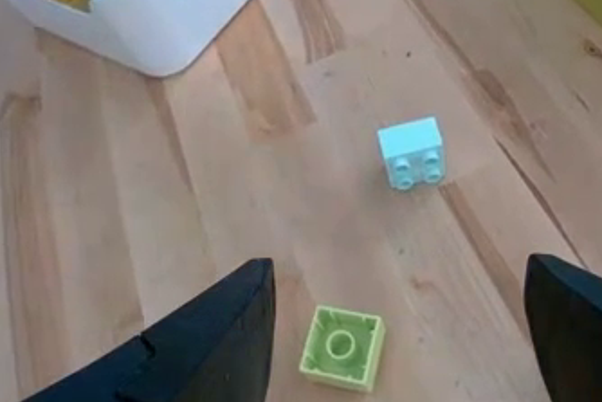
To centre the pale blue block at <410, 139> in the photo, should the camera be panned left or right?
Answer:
right
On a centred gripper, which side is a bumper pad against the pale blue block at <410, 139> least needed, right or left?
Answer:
left
